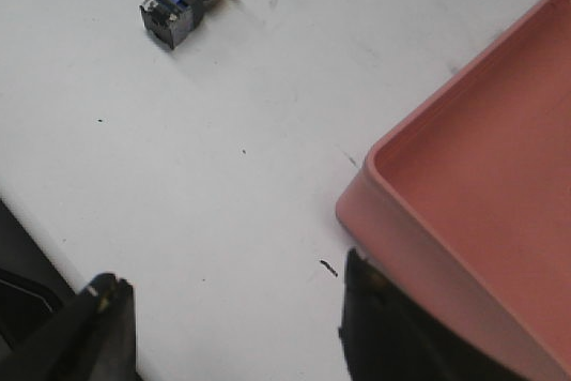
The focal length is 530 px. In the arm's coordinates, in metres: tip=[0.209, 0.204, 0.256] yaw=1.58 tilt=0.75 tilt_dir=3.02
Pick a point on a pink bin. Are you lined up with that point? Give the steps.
Pink bin: at (456, 206)
Where the gripper would land if lowered vertically: (194, 354)
Error right in the image ≈ 0.186 m
Error up in the image ≈ 0.098 m
Image right, in the arm's axes = (cos(yaw), sin(yaw)) = (cos(1.58), sin(1.58)) = (-0.009, 1.000)
Image up, in the arm's axes = (-sin(yaw), cos(yaw)) = (-1.000, -0.009)
Move = error right * image right + error up * image up = 0.186 * (-0.009, 1.000) + 0.098 * (-1.000, -0.009) = (-0.100, 0.185) m
New position = tip + move = (0.209, 0.204) + (-0.100, 0.185) = (0.109, 0.389) m
Distance to move = sqrt((-0.100)^2 + 0.185^2) = 0.210 m
Lined up (within 0.02 m)? 0.210 >= 0.02, so no
